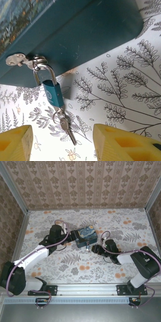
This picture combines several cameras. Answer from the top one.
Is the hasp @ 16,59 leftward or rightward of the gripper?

Left, as far as I can tell.

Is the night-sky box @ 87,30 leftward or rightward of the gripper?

Right, as far as I can tell.

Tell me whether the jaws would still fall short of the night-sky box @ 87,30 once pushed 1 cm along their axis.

yes

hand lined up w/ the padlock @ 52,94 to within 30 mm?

yes

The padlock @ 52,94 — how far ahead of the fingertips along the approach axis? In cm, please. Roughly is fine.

4 cm in the pointing direction.

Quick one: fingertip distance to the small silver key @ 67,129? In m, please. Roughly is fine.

It's 0.05 m.

